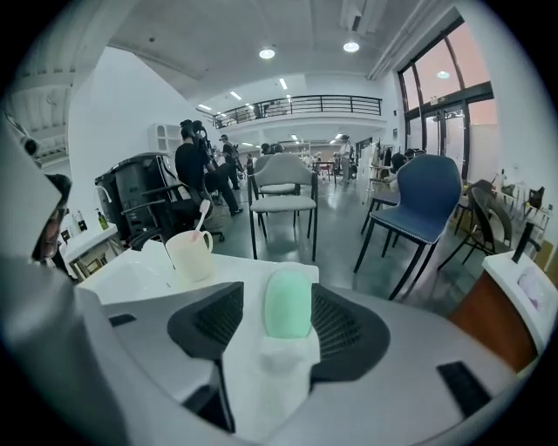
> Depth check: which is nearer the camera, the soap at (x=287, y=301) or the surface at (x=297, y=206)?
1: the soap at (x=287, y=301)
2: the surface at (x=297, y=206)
1
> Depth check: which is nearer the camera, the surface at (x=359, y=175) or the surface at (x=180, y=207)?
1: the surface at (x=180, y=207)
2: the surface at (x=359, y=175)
1
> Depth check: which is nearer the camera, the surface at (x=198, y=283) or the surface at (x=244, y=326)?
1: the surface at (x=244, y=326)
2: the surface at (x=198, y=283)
1
